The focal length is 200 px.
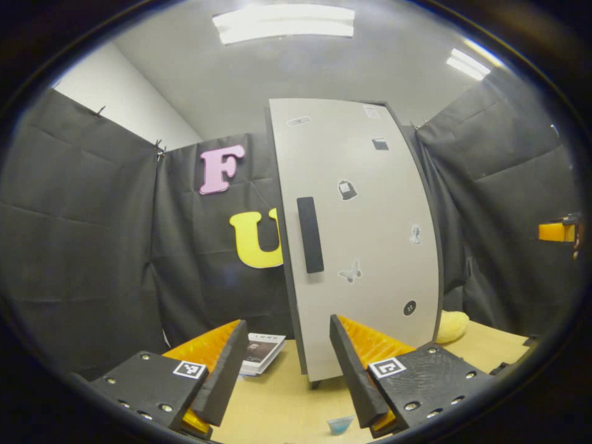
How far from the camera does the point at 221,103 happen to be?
1.85 meters

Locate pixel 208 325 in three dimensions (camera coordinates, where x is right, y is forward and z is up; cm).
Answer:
(-50.8, 93.5, -69.6)

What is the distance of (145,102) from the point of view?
1.12 m

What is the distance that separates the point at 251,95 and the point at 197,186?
1.61 meters

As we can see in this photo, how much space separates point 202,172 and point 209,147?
8.94 inches

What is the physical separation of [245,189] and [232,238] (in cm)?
32.9

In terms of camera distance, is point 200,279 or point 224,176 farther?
point 224,176

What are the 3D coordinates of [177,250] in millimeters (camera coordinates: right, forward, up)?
(-669, 966, -181)

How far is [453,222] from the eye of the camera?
867 millimetres

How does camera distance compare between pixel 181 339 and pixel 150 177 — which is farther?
pixel 150 177

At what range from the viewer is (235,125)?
7.686ft

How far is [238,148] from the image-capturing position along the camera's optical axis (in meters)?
1.14

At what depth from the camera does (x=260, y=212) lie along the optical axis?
41.11 inches

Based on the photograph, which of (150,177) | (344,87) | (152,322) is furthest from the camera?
(344,87)

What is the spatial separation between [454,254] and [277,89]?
2.39 meters

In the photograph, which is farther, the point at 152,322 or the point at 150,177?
the point at 150,177

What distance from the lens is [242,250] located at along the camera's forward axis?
992mm

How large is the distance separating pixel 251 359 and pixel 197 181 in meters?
1.11

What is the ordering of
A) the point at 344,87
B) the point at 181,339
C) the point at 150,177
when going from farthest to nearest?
the point at 344,87, the point at 150,177, the point at 181,339

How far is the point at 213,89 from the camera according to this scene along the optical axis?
5.150ft

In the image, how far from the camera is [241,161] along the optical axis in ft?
3.73

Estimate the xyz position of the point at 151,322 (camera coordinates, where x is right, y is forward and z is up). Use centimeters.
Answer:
(-79.6, 73.6, -64.0)

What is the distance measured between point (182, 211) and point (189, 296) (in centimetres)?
57.3
